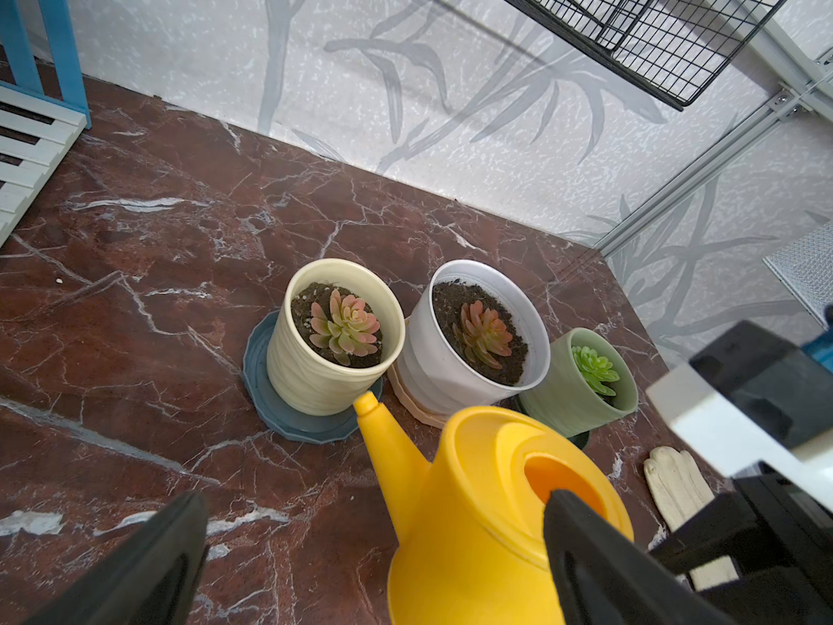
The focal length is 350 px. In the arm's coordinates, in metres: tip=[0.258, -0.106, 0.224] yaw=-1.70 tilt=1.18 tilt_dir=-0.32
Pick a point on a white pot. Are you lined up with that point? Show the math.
White pot: at (317, 385)
Going straight down, the gripper lands at: (246, 569)
Error right in the image ≈ 0.019 m
Error up in the image ≈ 0.105 m
Image right, in the arm's axes = (cos(yaw), sin(yaw)) = (cos(-1.70), sin(-1.70)) = (-0.129, -0.992)
Image up, in the arm's axes = (-sin(yaw), cos(yaw)) = (0.992, -0.129)
Move = error right × image right + error up × image up = 0.019 × (-0.129, -0.992) + 0.105 × (0.992, -0.129) = (0.102, -0.032) m
Target = tip + move = (0.258, -0.106) + (0.102, -0.032) = (0.360, -0.138) m
Length of the move = √(0.102² + (-0.032)²) = 0.107 m
Lined up (within 0.02 m)? 0.107 ≥ 0.02, so no
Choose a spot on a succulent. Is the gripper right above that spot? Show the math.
Succulent: at (483, 335)
Going straight down, the gripper lands at: (246, 569)
Error right in the image ≈ 0.164 m
Error up in the image ≈ 0.168 m
Image right, in the arm's axes = (cos(yaw), sin(yaw)) = (cos(-1.70), sin(-1.70)) = (-0.129, -0.992)
Image up, in the arm's axes = (-sin(yaw), cos(yaw)) = (0.992, -0.129)
Move = error right × image right + error up × image up = 0.164 × (-0.129, -0.992) + 0.168 × (0.992, -0.129) = (0.145, -0.184) m
Target = tip + move = (0.258, -0.106) + (0.145, -0.184) = (0.403, -0.290) m
Length of the move = √(0.145² + (-0.184)²) = 0.234 m
Lined up (within 0.02 m)? 0.234 ≥ 0.02, so no
